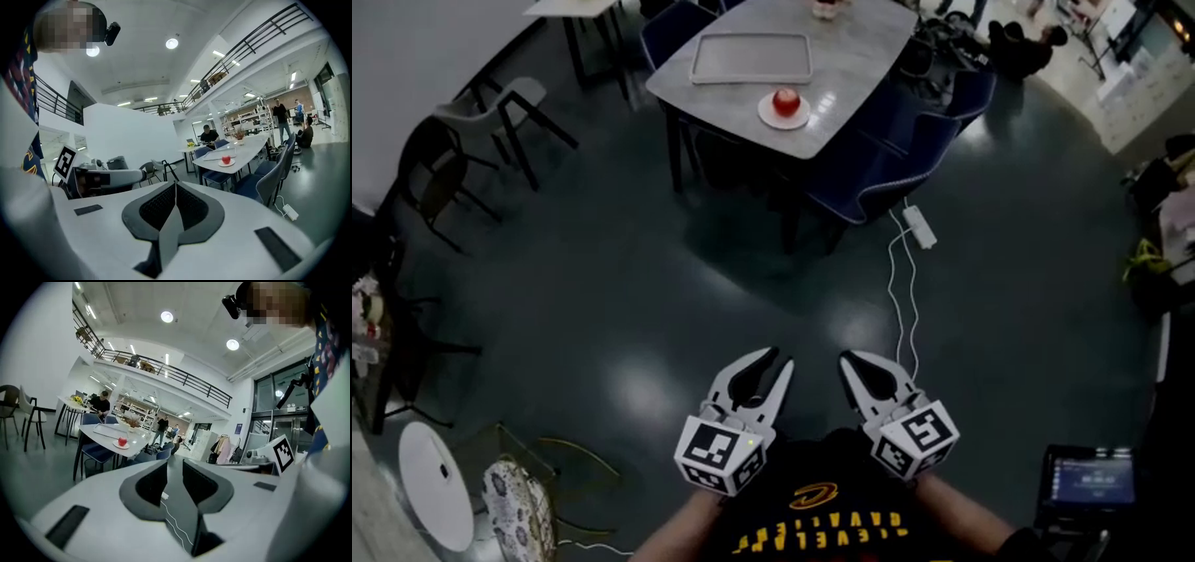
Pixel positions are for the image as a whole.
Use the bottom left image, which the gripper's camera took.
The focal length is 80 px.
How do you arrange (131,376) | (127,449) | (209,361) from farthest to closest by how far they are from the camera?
(209,361) > (131,376) > (127,449)

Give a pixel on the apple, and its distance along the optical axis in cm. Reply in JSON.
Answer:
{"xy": [123, 441], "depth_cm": 64.1}

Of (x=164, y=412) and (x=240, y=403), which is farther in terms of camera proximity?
(x=164, y=412)

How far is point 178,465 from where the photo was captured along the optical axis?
266.1 centimetres

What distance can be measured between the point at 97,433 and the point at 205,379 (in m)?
4.558

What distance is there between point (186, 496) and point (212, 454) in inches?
92.77

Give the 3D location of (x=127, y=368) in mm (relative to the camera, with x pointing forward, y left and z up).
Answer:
(2959, 2058, 2295)

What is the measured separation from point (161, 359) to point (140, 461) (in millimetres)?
6726

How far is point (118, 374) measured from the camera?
3.132 meters

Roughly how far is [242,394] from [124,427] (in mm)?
4752

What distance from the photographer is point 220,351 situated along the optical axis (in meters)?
3.151

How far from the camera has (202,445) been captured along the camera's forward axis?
439.1 cm

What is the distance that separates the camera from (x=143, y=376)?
314.0 cm

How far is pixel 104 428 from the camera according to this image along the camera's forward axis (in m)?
0.801

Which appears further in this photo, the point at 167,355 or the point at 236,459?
the point at 167,355

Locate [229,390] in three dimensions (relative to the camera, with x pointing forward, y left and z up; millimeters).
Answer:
(4015, -3087, 1738)

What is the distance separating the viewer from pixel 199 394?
3.395 m

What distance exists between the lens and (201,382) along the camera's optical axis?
3738 mm
